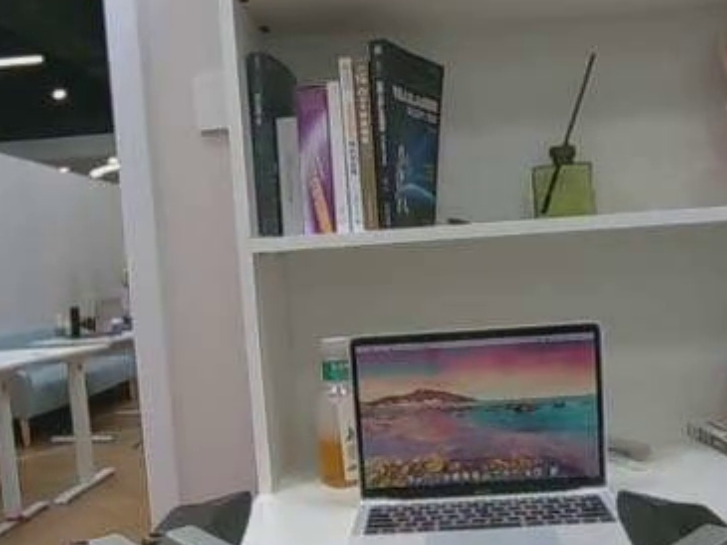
Give me the depth of the surface at column 457, row 456.
[a] 90.9 cm
[b] 180.0 cm
a
What is the direct line distance between the surface at column 477, row 478 and the surface at column 654, row 124?
[a] 98.4 cm
[b] 63.5 cm
[c] 40.9 cm
[d] 26.4 cm
b
Please give distance of the surface at column 303, row 231 from the surface at column 614, row 382.
[a] 54.3 cm
[b] 243.8 cm
[c] 115.1 cm
a
What is the depth value of the surface at column 702, row 432?
[a] 32.2 cm
[b] 111.5 cm
[c] 59.9 cm
b
distance camera the surface at column 614, row 382
[a] 71.1 cm
[b] 41.8 cm
[c] 120.8 cm
[d] 24.6 cm
c
What distance is the surface at column 477, row 478 from the camera at?
[a] 43.7 cm
[b] 188.8 cm
[c] 392.8 cm
[d] 90.8 cm
d
